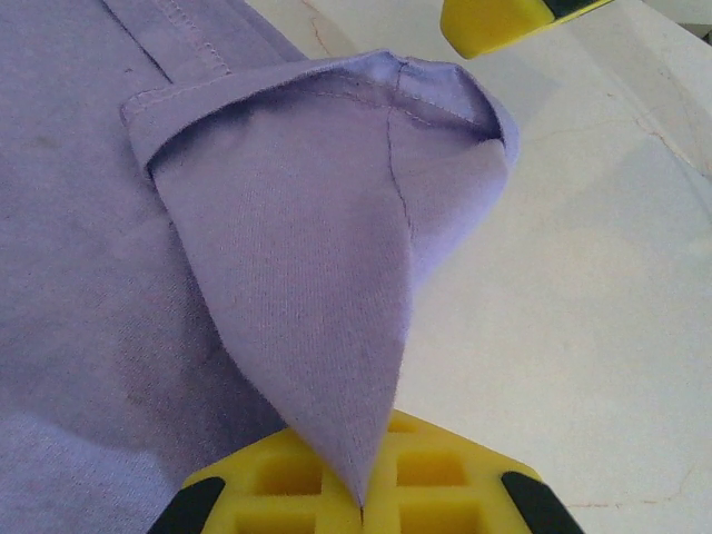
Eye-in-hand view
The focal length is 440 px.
Determine whether the spot at pixel (475, 319) is positioned at a distance of less than 9 cm from the camera. Answer: no
I'm trying to figure out if the spot at pixel (446, 395) or the spot at pixel (357, 394) is closer to the camera. Which? Answer: the spot at pixel (357, 394)
Distance of the spot at pixel (565, 304) relative to the spot at pixel (346, 66), in cm? Answer: roughly 13.5 cm
Out of the spot at pixel (584, 204) and the spot at pixel (59, 339), which one is the farther away? Answer: the spot at pixel (584, 204)
For the log: distance between the spot at pixel (357, 394) and the spot at pixel (446, 395), in cm? Answer: roughly 6.9 cm
How far is the spot at pixel (346, 66) from me, looking through this camera, in cm? Answer: roughly 18.9 cm
